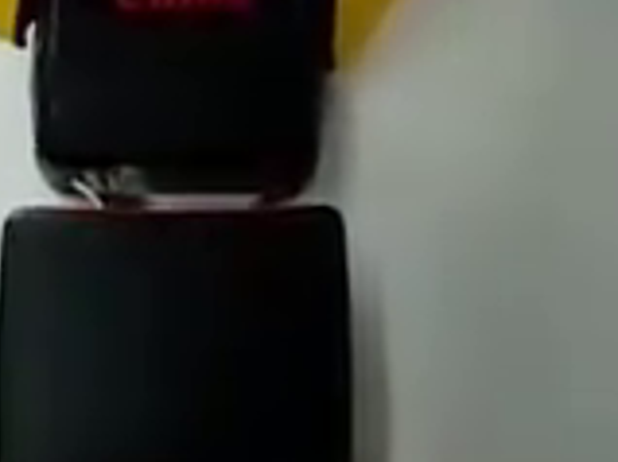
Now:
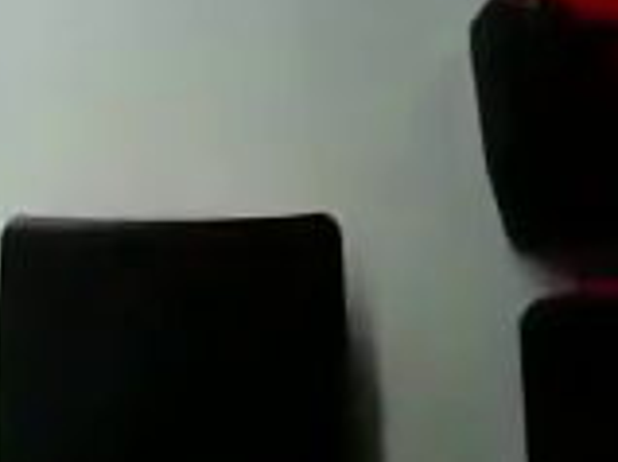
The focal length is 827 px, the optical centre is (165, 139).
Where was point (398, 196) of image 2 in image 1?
out of view
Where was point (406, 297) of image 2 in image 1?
out of view
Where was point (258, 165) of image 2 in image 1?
out of view
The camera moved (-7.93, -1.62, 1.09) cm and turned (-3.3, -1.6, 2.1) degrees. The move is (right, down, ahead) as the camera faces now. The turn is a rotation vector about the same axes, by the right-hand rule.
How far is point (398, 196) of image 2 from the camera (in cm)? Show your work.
In image 1: out of view, so can't triangulate
Depth: about 14.7 cm
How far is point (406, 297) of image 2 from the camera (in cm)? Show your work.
In image 1: out of view, so can't triangulate
Depth: about 14.0 cm
